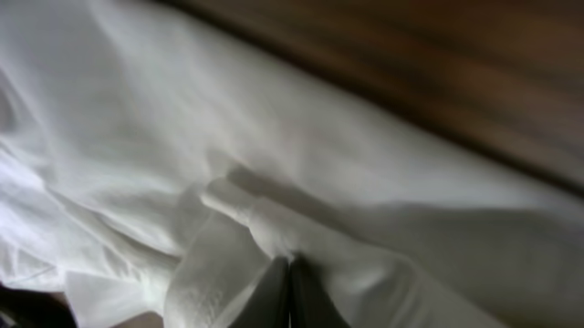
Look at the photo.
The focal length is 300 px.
How far is the white fabric at (149, 106) from the fingertips, broken down into sideways, up-down and forward-back?
[A] left by 53 mm, then up by 44 mm, then forward by 39 mm [B] right by 53 mm, then down by 44 mm, then forward by 39 mm [C] right by 53 mm, then up by 44 mm, then forward by 39 mm [D] left by 53 mm, then down by 44 mm, then forward by 39 mm
Answer:
A
